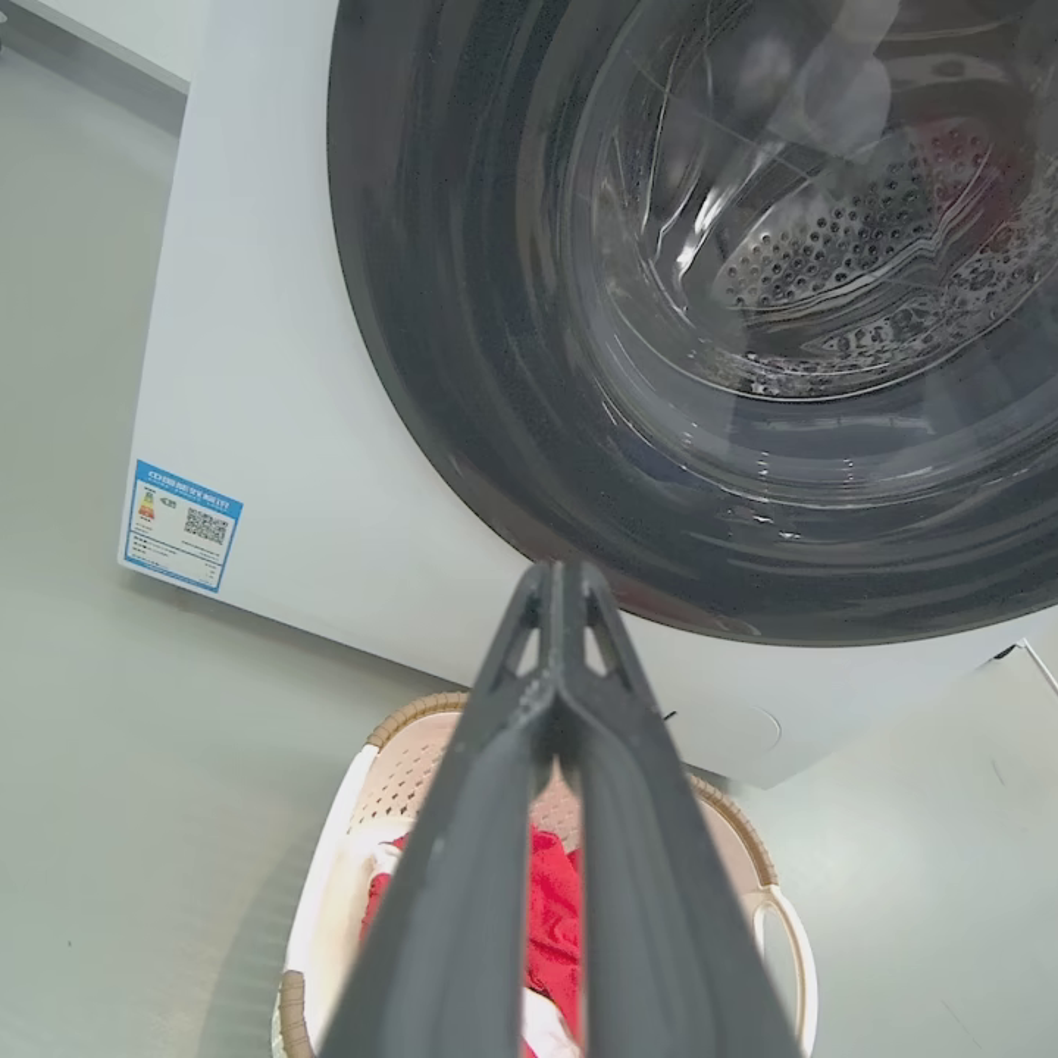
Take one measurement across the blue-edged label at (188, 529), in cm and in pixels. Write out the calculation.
Real size ≈ 7.5 cm
Edge pixels: (130, 510), (231, 544)
Size in pixels = sqrt((231 - 130)^2 + (544 - 510)^2) = 107 px
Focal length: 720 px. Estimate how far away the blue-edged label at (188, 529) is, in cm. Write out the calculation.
Distance from the camera = focal length * real size / size in pixels = 720 * 7.5 / 107 = 50.5 cm
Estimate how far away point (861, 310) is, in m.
0.399
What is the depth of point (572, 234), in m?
0.351
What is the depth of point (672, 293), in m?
0.394
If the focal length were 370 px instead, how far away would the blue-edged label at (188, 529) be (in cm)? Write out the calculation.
Distance from the camera = focal length * real size / size in pixels = 370 * 7.5 / 107 = 25.9 cm
